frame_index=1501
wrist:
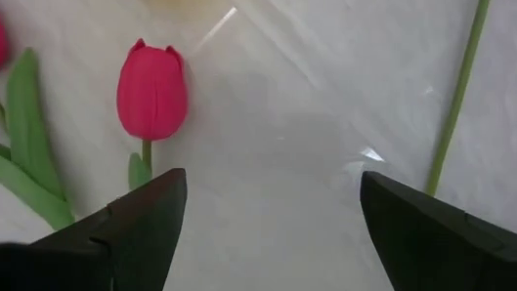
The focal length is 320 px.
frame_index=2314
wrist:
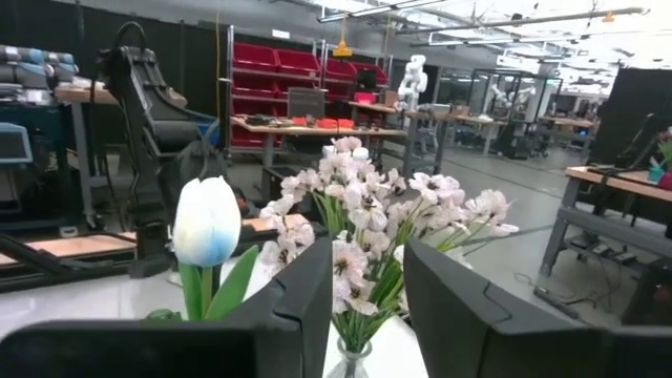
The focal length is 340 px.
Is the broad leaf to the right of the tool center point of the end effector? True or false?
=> False.
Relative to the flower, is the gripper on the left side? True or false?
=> False.
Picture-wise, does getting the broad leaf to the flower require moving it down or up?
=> up
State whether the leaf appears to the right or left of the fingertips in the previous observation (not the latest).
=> left
